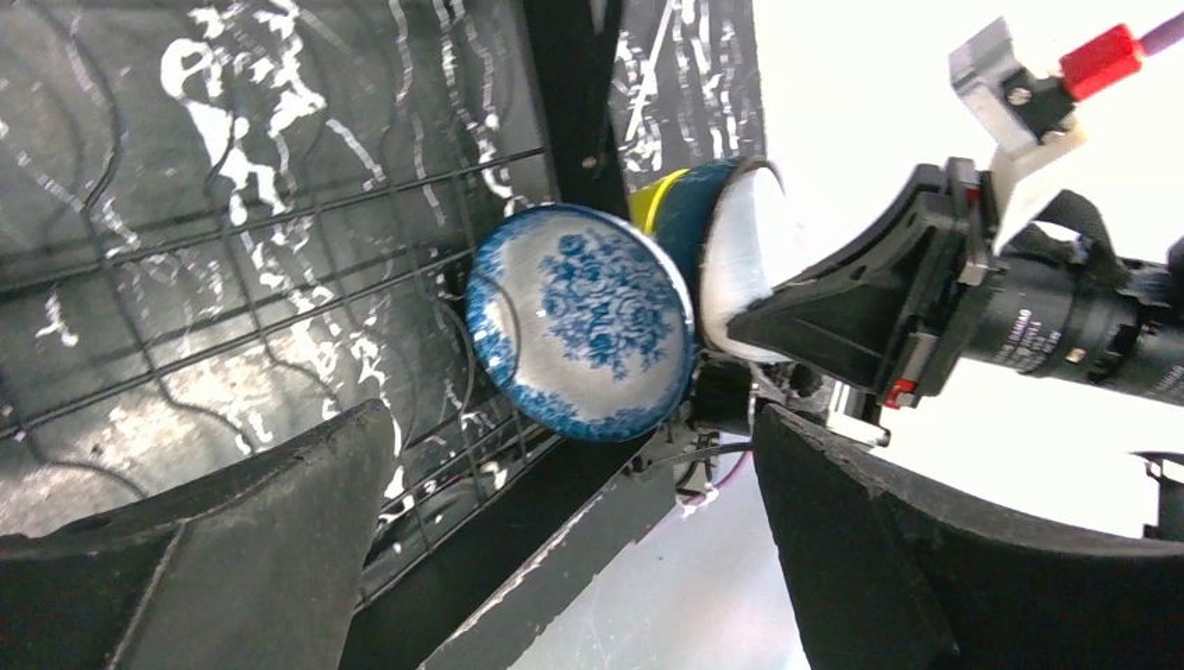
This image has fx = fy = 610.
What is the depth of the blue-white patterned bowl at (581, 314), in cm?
30.9
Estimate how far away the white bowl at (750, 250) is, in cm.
35.3
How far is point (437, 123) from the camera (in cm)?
30.0
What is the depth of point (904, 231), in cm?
25.3
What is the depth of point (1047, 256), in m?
0.25
